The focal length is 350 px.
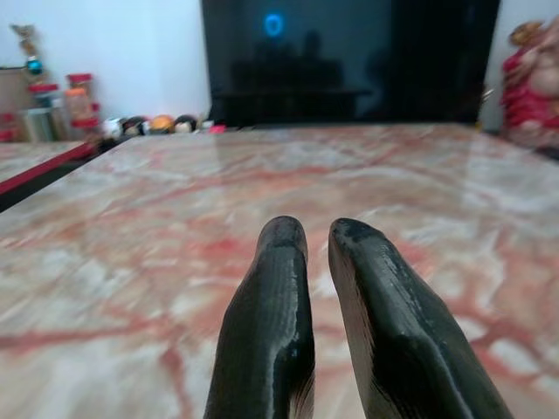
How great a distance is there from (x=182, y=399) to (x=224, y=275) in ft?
0.424

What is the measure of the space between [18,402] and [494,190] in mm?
558

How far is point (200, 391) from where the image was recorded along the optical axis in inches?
8.71

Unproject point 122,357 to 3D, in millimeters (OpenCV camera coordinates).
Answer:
(-110, 106, 250)

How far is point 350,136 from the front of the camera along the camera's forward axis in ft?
2.818

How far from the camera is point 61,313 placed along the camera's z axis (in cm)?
29.6

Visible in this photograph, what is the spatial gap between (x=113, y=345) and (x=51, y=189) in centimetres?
44.2

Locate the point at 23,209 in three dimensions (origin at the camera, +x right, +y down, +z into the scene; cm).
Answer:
(-37.7, 0.3, 52.1)

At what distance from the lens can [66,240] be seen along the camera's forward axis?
41.8cm

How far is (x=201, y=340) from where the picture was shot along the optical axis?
260mm

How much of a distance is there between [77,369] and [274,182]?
379 millimetres

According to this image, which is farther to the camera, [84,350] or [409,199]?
[409,199]

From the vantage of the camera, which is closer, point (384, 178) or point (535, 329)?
point (535, 329)

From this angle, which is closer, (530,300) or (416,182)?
(530,300)

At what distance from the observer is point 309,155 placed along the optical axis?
0.707 metres

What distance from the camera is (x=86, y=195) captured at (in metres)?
0.561

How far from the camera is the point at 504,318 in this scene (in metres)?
0.266
